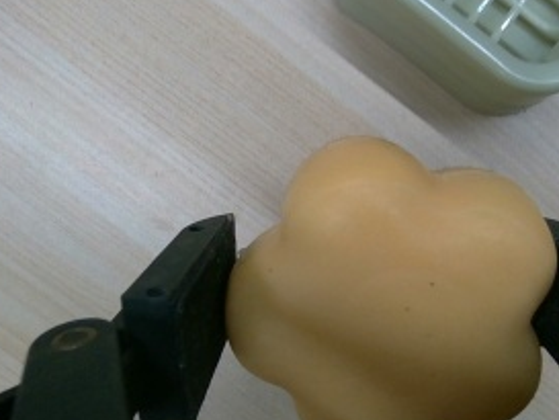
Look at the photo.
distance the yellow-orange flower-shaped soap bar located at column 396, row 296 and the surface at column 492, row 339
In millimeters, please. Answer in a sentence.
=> From the yellow-orange flower-shaped soap bar located at column 396, row 296 to the surface at column 492, row 339 it is 19 millimeters.
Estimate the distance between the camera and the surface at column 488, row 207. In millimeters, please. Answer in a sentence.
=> The surface at column 488, row 207 appears at a camera distance of 72 millimeters.
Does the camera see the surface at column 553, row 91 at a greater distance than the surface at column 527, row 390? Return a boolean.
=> true
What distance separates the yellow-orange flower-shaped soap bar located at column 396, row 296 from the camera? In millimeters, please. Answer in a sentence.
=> From where the picture was taken, the yellow-orange flower-shaped soap bar located at column 396, row 296 is about 72 millimeters away.
